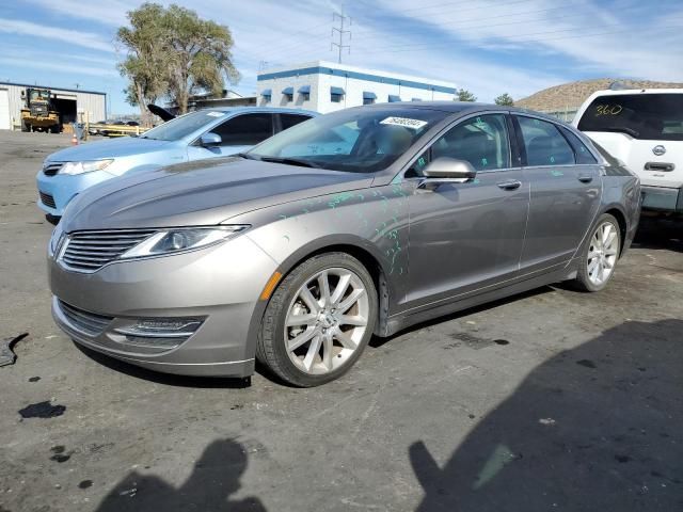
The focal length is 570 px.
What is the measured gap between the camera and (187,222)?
274 centimetres

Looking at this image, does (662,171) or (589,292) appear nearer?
(589,292)

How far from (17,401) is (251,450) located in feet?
4.21

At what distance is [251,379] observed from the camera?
10.6 ft

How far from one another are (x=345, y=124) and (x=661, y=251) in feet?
17.2

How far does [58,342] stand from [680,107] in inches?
286

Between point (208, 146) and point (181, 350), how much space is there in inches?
183

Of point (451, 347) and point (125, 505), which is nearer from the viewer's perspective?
point (125, 505)

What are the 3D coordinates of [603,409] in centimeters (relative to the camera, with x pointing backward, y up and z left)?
(-305, -82, -140)

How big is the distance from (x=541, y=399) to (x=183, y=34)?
51.4 meters

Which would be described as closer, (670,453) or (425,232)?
(670,453)

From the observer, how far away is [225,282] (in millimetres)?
2684

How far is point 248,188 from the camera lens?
305cm

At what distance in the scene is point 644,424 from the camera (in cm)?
292

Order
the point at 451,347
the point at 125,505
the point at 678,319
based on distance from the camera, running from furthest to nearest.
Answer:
the point at 678,319
the point at 451,347
the point at 125,505

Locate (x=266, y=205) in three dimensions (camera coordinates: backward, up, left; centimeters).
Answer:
(-287, 25, 38)

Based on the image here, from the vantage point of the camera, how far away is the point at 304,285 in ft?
9.67

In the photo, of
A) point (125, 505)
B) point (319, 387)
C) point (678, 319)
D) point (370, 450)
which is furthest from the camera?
point (678, 319)

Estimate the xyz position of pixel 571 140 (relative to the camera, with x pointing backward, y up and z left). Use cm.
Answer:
(-491, 100, -198)

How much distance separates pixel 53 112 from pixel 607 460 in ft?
185

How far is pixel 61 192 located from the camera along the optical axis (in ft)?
21.1

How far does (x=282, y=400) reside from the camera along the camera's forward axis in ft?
9.85

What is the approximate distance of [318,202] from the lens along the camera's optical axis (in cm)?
303
